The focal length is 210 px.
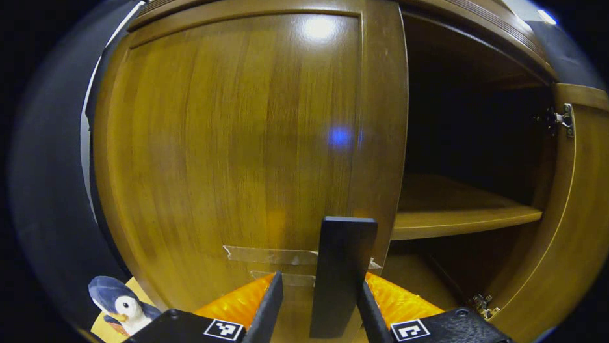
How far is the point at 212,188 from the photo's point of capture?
132 millimetres

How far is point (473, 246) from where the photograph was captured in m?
0.275

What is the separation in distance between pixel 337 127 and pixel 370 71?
4.7 centimetres

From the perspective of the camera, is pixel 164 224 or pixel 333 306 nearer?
pixel 333 306

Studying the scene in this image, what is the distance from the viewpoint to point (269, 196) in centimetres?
13.2

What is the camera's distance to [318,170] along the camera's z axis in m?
0.127

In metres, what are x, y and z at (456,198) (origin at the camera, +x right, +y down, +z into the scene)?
(0.175, 0.033, 0.192)

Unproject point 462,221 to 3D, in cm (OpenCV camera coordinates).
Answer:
(12.7, 4.5, 12.8)

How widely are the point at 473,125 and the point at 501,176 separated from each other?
13.6 centimetres

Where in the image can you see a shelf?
(463, 215)

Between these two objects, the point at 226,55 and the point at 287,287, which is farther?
the point at 287,287

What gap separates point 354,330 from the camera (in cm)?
14.3

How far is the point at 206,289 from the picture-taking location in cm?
15.7

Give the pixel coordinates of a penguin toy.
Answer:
(117, 302)

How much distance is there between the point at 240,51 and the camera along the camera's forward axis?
0.361 feet

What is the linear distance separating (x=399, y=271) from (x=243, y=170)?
0.460 meters

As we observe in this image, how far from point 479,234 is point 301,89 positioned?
1.326 feet

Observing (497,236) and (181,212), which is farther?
(497,236)

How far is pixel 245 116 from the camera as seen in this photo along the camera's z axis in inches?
4.78
